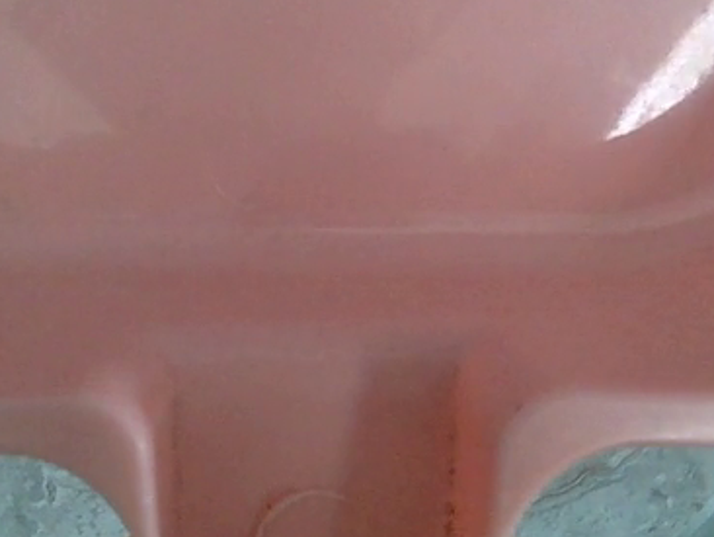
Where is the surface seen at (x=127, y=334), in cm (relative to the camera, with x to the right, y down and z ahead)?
(-1.8, 0.5, 5.8)

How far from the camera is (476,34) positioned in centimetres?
8.1

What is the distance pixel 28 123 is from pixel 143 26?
1.6cm

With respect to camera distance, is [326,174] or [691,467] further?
[691,467]

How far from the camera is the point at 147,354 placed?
5.5cm

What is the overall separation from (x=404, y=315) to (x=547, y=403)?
0.02m

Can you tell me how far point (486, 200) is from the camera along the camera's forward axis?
0.09 metres

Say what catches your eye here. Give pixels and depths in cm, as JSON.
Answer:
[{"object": "dustpan", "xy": [295, 61], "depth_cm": 8.0}]

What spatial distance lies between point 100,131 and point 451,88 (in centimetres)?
3.7

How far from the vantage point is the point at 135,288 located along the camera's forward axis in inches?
2.69

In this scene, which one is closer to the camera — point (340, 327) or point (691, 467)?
point (340, 327)

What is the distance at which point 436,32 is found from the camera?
0.263 feet

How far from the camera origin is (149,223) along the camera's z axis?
8.0 centimetres

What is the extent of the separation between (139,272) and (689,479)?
0.612 ft

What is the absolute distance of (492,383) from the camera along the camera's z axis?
5.4cm

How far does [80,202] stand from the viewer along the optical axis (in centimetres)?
8.0

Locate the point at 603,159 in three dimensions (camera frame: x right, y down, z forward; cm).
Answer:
(2.6, -1.2, 8.4)

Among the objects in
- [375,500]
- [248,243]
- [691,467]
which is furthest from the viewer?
[691,467]
